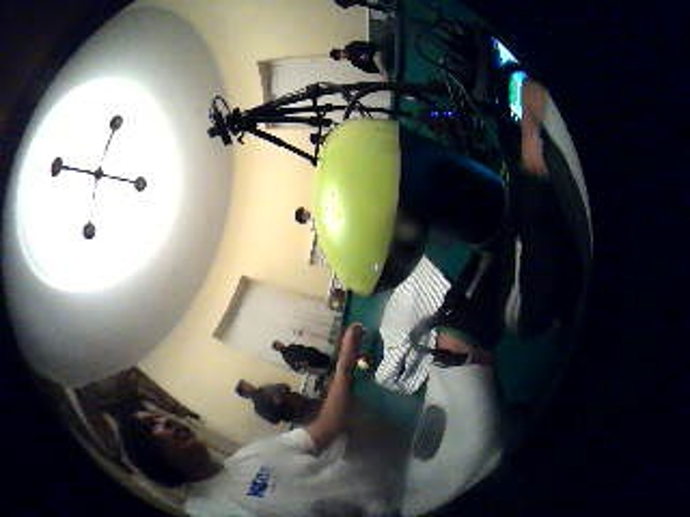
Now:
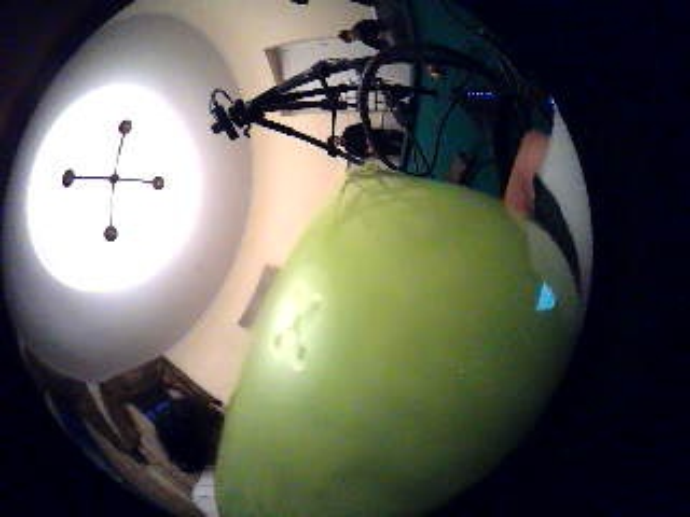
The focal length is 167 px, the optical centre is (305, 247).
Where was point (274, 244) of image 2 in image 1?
[252, 251]
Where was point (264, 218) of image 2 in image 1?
[242, 225]
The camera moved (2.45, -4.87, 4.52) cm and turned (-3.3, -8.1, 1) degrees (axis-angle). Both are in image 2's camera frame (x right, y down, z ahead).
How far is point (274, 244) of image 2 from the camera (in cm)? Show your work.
In image 1: (252, 251)
Lens distortion: small
Corrected for the turn = (252, 251) rotated by (3.3, 8.1, -1) degrees = (277, 242)
Parallax in x = 277 - 274 = 3 px, too small to triangulate
Depth by eye ~ 422.0 cm
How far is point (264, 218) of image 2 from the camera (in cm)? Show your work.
In image 1: (242, 225)
Lens distortion: small
Corrected for the turn = (242, 225) rotated by (3.3, 8.1, -1) degrees = (267, 217)
Parallax in x = 267 - 264 = 3 px, too small to triangulate
Depth by eye ~ 411.2 cm
